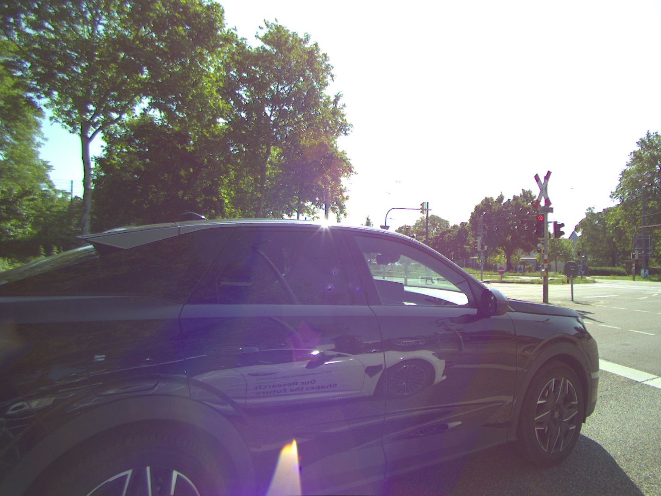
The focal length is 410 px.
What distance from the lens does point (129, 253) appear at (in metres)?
1.81

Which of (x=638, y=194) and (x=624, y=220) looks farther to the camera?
(x=624, y=220)

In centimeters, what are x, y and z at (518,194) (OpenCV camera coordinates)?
(3023, -830, 6509)

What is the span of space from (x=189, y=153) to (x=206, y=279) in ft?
87.4

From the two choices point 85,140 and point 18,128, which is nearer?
point 85,140

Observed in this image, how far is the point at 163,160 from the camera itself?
2518 centimetres

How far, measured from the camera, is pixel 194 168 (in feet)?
86.4

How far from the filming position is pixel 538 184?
14.5 m

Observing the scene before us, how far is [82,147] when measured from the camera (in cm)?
1615

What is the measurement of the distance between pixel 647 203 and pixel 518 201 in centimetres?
1711

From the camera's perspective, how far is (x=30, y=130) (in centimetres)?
1963

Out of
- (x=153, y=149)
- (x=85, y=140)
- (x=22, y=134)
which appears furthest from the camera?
(x=153, y=149)

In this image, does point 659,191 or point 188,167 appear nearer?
point 188,167

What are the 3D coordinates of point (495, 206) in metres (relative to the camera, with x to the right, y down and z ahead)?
(24.97, -5.97, 61.41)

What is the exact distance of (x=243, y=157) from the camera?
19.5m

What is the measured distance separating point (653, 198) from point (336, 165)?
154 ft

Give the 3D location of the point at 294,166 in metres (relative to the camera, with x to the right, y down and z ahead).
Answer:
(-1.81, -3.92, 20.45)

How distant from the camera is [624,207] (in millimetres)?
53930

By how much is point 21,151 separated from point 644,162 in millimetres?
62807

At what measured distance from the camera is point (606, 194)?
56.3 meters

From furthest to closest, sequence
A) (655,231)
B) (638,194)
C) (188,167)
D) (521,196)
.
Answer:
(521,196)
(655,231)
(638,194)
(188,167)

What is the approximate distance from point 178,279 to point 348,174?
25.7 m

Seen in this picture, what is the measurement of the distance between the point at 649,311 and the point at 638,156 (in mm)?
50526
